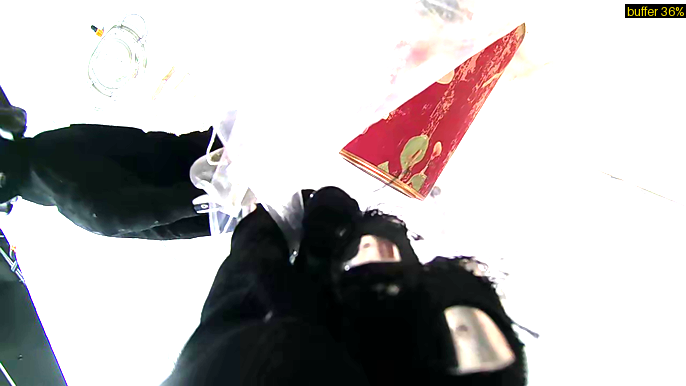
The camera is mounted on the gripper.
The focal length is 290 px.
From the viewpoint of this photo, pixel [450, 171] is 48.0 cm away.
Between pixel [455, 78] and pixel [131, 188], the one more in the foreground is pixel [131, 188].
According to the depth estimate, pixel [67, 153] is 18.4 cm from the camera.
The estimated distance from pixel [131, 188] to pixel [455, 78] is 24.8 cm.
